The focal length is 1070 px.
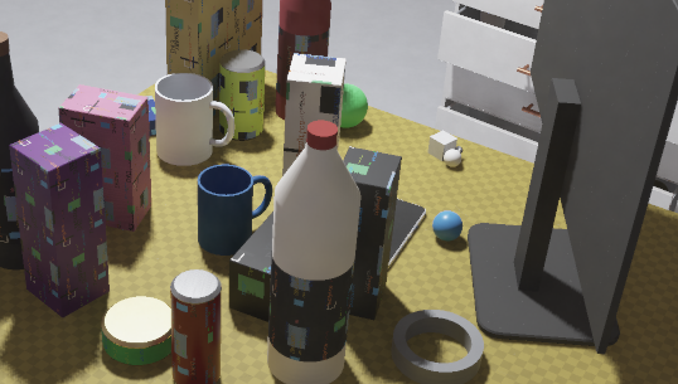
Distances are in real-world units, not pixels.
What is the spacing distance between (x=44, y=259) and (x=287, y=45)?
1.731 ft

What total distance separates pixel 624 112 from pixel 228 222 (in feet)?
1.744

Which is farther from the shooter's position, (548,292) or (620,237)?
(548,292)

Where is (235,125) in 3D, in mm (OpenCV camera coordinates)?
(-153, -98, 1570)

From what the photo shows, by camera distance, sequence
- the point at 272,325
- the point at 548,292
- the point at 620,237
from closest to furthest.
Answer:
the point at 620,237 < the point at 272,325 < the point at 548,292

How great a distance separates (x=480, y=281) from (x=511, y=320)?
0.075 meters

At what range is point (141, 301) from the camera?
1.232 metres

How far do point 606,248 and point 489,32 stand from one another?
1443 mm

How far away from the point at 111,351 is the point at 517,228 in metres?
0.567

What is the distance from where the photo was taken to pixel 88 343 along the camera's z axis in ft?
4.003

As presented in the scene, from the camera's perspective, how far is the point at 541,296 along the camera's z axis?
133.0 cm

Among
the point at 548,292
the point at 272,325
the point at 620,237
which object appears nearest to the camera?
the point at 620,237

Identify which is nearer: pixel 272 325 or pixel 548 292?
pixel 272 325

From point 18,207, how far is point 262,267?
0.287m

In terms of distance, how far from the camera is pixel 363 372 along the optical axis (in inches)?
47.83

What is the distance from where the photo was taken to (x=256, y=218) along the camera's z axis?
1.436 m

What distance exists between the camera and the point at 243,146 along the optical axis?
1578 millimetres

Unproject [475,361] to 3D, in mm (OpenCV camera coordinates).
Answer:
(153, 190, 1207)

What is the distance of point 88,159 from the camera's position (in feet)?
3.833

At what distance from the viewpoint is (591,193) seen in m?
1.114

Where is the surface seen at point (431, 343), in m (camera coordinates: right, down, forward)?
(0.108, 0.177, 1.262)

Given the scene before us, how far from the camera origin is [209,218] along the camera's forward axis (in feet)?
4.389
